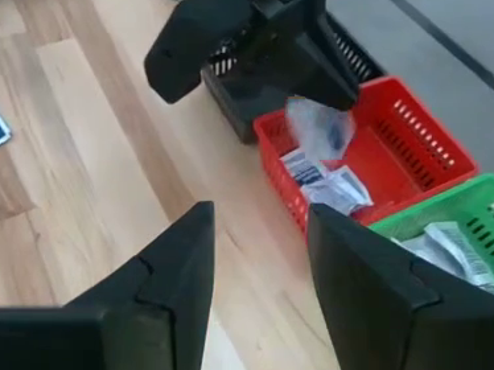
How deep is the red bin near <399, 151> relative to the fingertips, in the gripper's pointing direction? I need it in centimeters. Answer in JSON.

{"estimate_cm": 27.6}

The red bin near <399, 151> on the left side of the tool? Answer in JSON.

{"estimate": false}

